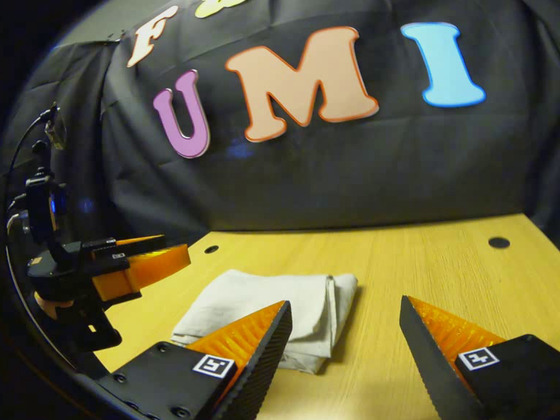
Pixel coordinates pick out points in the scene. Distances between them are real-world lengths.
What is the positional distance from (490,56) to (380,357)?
0.794 m

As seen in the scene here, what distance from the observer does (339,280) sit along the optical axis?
1.253 feet

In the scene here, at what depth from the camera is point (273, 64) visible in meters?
0.506

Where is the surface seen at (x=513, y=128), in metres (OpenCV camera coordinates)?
(0.562, -0.245, 0.321)

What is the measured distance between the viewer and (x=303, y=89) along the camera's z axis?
512 millimetres

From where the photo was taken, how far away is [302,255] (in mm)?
579

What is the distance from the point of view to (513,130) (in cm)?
32.5

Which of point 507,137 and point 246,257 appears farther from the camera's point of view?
point 246,257

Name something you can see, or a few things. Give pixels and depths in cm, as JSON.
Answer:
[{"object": "black cloth wall", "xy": [347, 173], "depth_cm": 57.3}]

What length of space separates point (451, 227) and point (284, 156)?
49.9cm

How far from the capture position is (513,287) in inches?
8.71

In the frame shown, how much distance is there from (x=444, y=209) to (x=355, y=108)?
0.382 meters

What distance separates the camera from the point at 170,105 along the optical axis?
0.647 metres

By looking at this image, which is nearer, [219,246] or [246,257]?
[246,257]

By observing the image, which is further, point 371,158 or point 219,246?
point 219,246

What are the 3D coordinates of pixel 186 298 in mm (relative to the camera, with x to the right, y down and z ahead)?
(-250, 244, 516)

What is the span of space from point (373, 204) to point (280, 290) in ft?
1.188

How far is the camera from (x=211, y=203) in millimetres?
809
